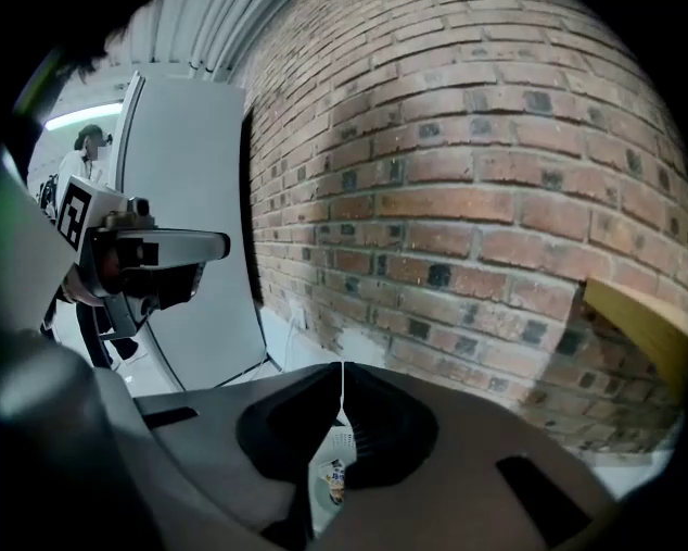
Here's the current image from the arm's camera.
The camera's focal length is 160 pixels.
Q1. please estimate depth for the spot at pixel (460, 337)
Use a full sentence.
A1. The spot at pixel (460, 337) has a depth from the camera of 0.250m.

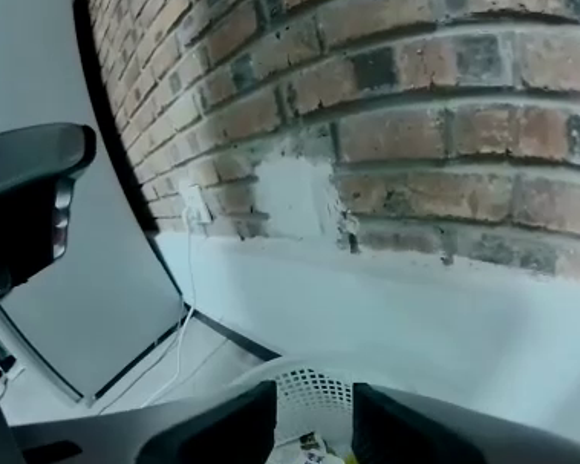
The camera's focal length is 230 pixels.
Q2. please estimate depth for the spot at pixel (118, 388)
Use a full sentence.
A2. The spot at pixel (118, 388) has a depth from the camera of 0.560m.

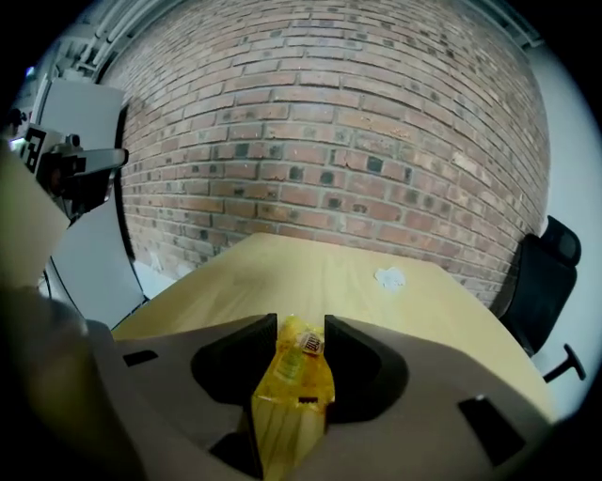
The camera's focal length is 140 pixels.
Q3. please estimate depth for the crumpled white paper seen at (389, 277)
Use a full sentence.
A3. The crumpled white paper seen at (389, 277) has a depth from the camera of 0.248m.

